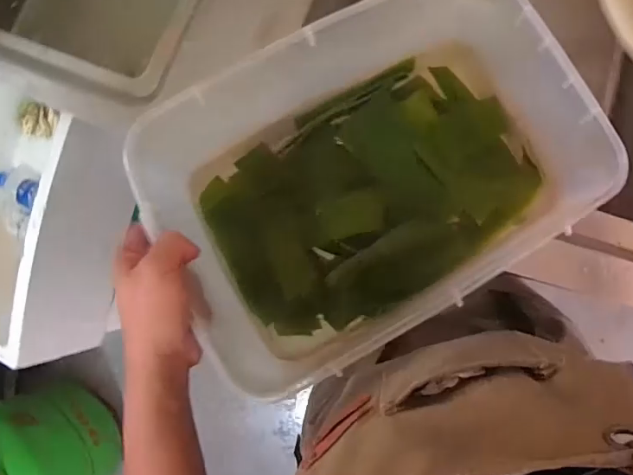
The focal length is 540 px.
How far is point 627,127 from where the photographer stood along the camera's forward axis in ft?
2.317

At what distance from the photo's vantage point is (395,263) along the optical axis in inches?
20.74

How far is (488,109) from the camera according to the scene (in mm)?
545

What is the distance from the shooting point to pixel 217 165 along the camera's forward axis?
53.6 cm

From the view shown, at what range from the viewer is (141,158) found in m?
0.408

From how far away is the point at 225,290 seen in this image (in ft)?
1.590
